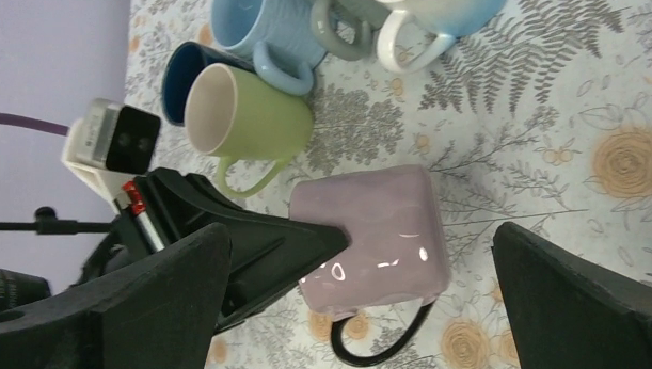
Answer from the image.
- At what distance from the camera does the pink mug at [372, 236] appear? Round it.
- 26 cm.
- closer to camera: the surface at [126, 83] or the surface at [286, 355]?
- The surface at [286, 355].
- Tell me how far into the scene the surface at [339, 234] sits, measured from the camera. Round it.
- 26 cm.
